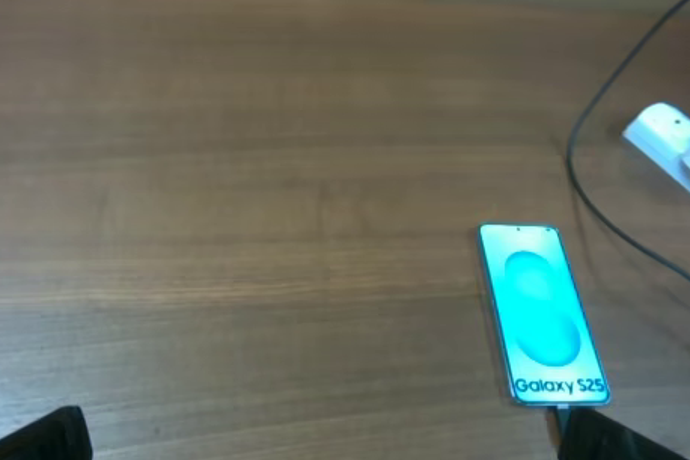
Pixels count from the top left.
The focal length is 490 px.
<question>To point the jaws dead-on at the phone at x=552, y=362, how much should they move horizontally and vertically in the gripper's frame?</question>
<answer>Right: 15.5 centimetres and down: 14.3 centimetres.</answer>
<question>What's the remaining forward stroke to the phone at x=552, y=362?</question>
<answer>20.4 centimetres.</answer>
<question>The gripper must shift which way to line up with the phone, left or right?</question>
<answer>Right.</answer>
